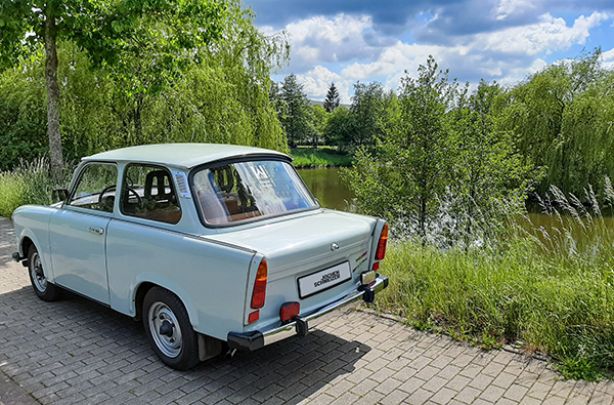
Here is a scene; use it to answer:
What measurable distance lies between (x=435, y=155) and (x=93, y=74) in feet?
35.1

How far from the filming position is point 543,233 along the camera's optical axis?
5492 mm

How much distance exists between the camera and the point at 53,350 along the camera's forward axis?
4.20 meters

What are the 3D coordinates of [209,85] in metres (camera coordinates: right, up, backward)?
(-3.09, 3.69, -14.27)

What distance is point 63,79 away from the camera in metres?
14.5

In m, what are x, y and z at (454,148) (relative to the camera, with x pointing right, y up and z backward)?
(3.39, 1.24, -10.34)

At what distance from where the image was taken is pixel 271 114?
16906mm

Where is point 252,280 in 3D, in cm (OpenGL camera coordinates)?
(-37, -53, -309)

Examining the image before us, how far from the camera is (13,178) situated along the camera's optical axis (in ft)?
41.2

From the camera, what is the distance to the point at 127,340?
14.4 ft

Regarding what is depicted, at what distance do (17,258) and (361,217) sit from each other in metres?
4.35

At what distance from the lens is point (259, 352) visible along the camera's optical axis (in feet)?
13.6

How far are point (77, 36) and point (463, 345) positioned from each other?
34.8 ft

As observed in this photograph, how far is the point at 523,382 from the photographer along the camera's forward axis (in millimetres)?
3494

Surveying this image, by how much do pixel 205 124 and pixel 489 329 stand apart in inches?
445

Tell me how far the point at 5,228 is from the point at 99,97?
216 inches

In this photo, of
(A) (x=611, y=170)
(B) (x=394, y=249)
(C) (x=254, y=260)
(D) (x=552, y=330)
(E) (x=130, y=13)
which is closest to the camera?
(C) (x=254, y=260)

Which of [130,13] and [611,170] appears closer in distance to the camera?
[130,13]

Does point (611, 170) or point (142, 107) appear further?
point (611, 170)

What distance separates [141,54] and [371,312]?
381 inches

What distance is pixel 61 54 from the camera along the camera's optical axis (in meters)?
14.3

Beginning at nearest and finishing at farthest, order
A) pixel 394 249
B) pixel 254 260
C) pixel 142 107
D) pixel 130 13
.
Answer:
pixel 254 260 < pixel 394 249 < pixel 130 13 < pixel 142 107

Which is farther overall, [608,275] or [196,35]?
[196,35]
